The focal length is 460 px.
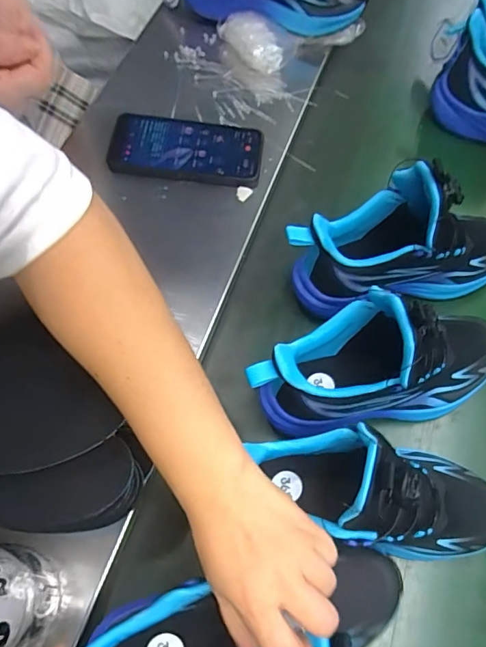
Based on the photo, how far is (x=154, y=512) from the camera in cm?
40.9

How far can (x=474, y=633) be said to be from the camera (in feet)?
1.129

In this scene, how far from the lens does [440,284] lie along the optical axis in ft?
1.544

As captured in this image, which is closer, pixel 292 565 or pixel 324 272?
pixel 292 565

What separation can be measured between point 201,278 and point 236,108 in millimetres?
241

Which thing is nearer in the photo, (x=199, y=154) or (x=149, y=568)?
(x=149, y=568)

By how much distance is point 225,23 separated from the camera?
63.3cm

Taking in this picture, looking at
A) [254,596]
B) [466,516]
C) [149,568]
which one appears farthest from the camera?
[149,568]

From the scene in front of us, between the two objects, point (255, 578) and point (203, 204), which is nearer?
point (255, 578)

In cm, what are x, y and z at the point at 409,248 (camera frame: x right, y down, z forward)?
(15.0, -6.5, 40.0)

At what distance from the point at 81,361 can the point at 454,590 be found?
14.23 inches

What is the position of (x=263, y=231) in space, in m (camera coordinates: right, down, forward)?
(0.028, -0.103, 0.547)

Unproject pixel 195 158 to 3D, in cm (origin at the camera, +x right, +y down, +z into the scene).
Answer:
(-4.9, -18.3, 55.4)

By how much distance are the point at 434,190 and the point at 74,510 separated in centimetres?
35.8

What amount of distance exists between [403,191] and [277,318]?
174 millimetres

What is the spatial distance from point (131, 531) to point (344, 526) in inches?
8.12

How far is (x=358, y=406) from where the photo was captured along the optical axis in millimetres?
377

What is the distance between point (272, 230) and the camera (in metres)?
0.549

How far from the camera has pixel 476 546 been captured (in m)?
0.336

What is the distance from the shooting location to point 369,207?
1.449 ft

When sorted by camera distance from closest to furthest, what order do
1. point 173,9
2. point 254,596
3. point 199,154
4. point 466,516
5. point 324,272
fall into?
point 254,596 → point 466,516 → point 324,272 → point 199,154 → point 173,9

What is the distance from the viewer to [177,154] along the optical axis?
556 millimetres

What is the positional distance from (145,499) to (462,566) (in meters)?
0.295
